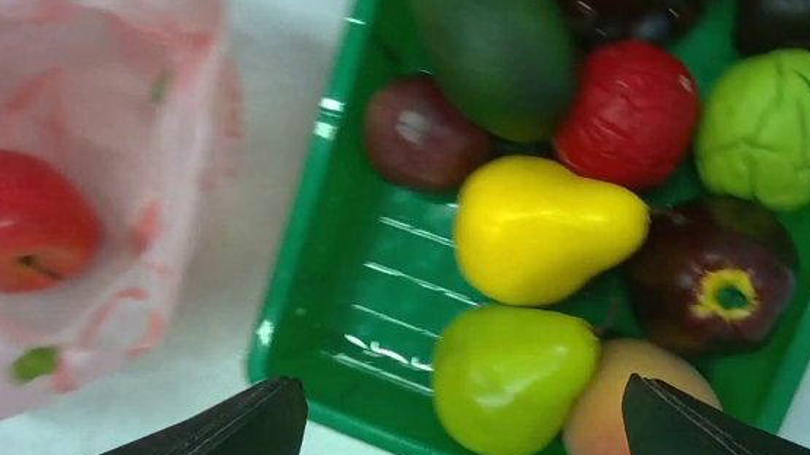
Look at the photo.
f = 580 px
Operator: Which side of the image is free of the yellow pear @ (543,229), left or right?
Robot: left
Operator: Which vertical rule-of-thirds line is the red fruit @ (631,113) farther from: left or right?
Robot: left
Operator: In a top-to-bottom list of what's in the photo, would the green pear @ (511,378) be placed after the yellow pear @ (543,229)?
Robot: yes
